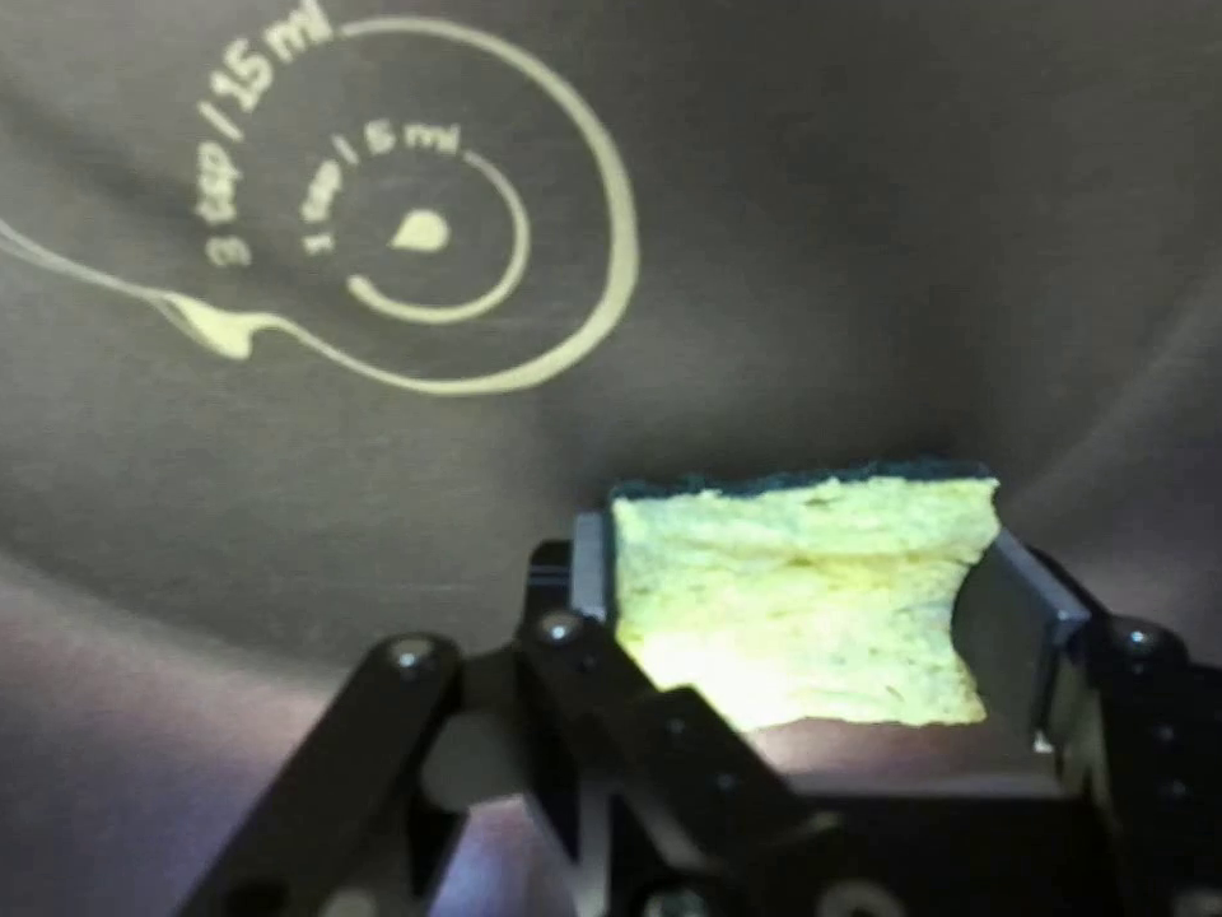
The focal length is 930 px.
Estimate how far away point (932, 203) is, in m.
0.128
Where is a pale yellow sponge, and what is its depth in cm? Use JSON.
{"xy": [794, 573], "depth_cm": 15.6}
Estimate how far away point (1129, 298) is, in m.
0.139
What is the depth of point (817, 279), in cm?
13.6
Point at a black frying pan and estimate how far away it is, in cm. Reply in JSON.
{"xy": [870, 343], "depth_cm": 14.4}
